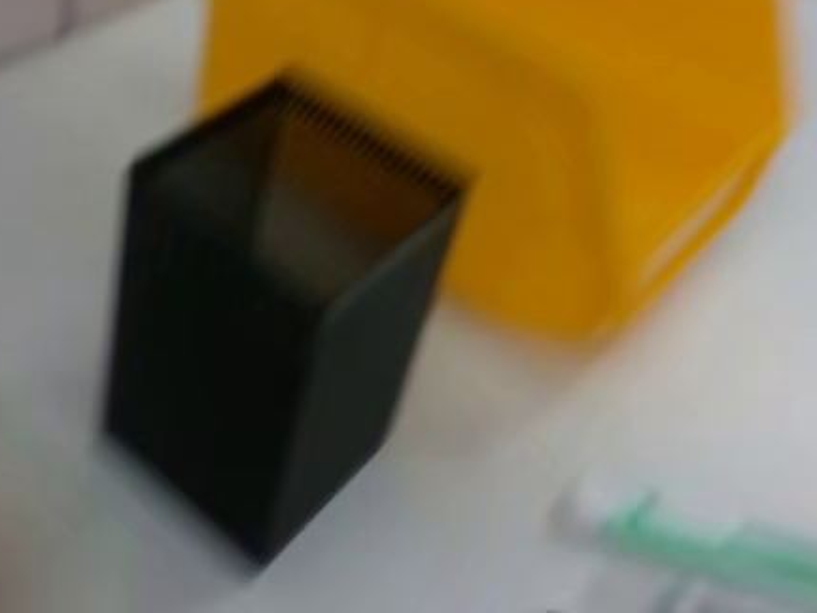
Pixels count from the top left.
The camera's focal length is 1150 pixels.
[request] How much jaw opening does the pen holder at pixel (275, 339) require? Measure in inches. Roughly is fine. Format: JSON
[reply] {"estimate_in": 4}
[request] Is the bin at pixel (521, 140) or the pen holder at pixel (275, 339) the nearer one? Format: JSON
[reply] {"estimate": "pen holder"}
